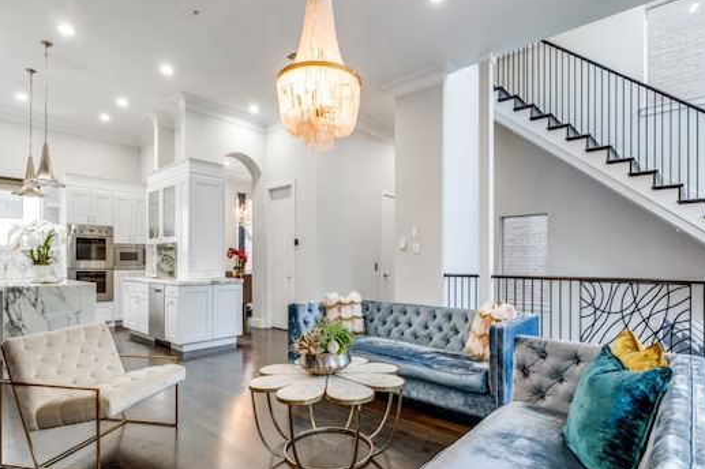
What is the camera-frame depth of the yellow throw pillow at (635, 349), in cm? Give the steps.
Opposite edges: (612, 341), (666, 366)
True span parallel to the image plane ≈ 25.1 cm
Span in the image = sqrt((666 - 612)^2 + (366 - 341)^2) = 60 px
Focal length ≈ 410 px
Depth = focal length * true span / span in the image = 410 * 25.1 / 60 = 171.5 cm
